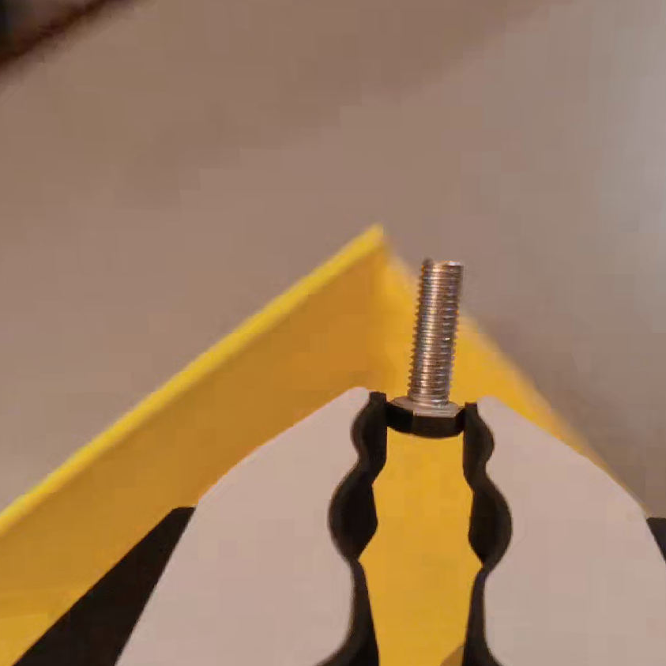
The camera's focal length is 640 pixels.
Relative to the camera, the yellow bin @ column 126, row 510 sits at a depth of 26 cm.
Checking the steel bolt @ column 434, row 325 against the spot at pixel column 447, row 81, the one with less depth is the steel bolt @ column 434, row 325.
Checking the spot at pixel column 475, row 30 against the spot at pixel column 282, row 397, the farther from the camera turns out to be the spot at pixel column 475, row 30.
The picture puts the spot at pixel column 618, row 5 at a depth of 40 cm.
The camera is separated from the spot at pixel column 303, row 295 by 24 cm.
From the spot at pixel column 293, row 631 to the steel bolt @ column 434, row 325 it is 8 cm.
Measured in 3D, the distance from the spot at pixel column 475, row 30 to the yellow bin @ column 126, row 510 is 33 cm.
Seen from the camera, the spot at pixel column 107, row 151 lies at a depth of 39 cm.
